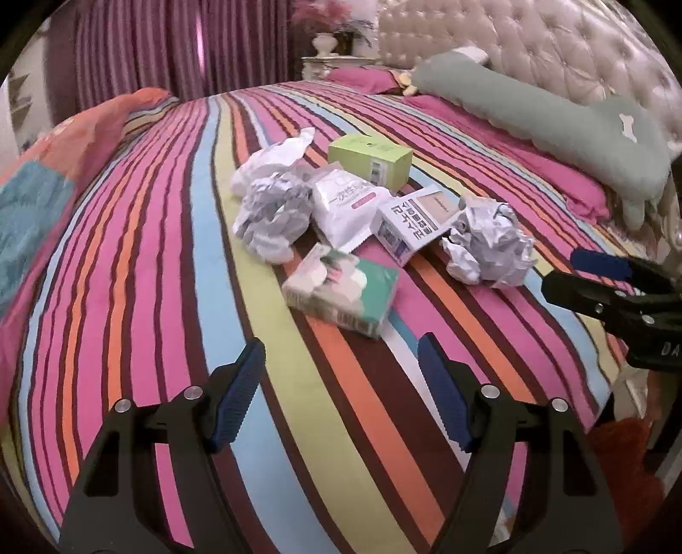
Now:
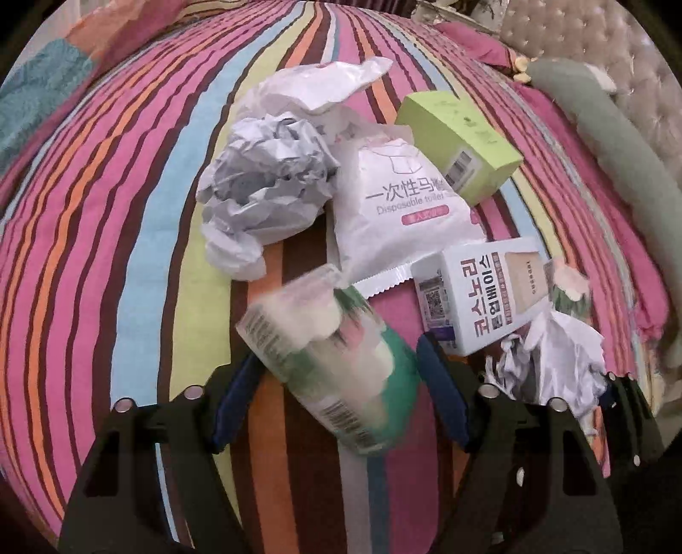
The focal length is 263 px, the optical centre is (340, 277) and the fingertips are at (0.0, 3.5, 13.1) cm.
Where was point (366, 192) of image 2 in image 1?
[327, 200]
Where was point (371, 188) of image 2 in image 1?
[329, 197]
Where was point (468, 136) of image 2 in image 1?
[373, 152]
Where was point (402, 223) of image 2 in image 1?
[353, 208]
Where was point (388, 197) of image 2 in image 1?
[340, 198]
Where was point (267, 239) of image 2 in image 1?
[290, 237]
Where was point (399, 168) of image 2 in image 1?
[340, 183]
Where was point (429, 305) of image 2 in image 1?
[387, 240]
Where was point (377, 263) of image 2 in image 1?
[348, 232]
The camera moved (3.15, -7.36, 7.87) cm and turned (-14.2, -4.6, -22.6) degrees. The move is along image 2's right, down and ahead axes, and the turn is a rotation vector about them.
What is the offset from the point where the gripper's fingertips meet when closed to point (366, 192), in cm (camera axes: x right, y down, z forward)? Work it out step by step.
Match in image 1: (327, 200)
Lens distortion: small
With the camera's turn undone = (327, 200) rotated by (14.2, 4.6, 22.6) degrees = (395, 129)
Disparity in y = 129 − 192 = -63 px
Pixels from centre = 129 − 277 = -148 px
Depth = (focal length × move down − pixels from centre × move ahead) ÷ disparity = (263 × (-7.36) − (-148) × 7.87) ÷ (-63) = (-1935.68 − (-1164.76)) ÷ (-63) = -770.92 ÷ (-63) = 12.2 cm
Right of the camera ≈ 1.3 cm
Down from the camera ≈ -4.1 cm
From the fingertips = (right, down, depth) − fingertips = (1.3, -4.1, 12.2) − (0.0, 3.5, 13.1) = (1.3, -7.6, -0.9) cm
Would the fingertips close on that exact spot? no
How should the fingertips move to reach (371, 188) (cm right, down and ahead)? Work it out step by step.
Match in image 1: (329, 197)
Lens distortion: small
With the camera's turn undone = (329, 197) rotated by (14.2, 4.6, 22.6) degrees = (399, 126)
Disparity in y = 126 − 188 = -62 px
Pixels from centre = 126 − 277 = -151 px
Depth = (focal length × move down − pixels from centre × move ahead) ÷ disparity = (263 × (-7.36) − (-151) × 7.87) ÷ (-62) = (-1935.68 − (-1188.37)) ÷ (-62) = -747.31 ÷ (-62) = 12.1 cm
Right of the camera ≈ 1.5 cm
Down from the camera ≈ -4.3 cm
From the fingertips = (right, down, depth) − fingertips = (1.5, -4.3, 12.1) − (0.0, 3.5, 13.1) = (1.5, -7.8, -1.0) cm
Would the fingertips close on that exact spot? no
